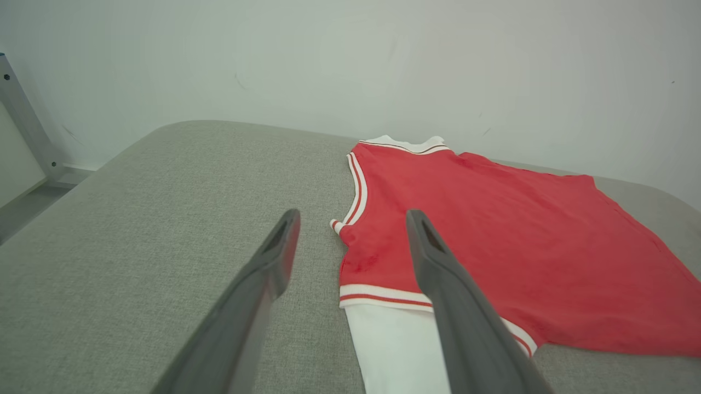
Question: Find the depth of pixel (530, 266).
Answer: Maybe 253 millimetres.

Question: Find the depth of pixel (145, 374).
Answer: Maybe 161 millimetres.

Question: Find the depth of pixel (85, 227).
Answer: Maybe 240 millimetres.

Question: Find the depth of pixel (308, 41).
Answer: Maybe 521 millimetres.

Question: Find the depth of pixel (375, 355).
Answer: Maybe 178 millimetres.

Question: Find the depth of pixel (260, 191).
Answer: Maybe 296 millimetres.

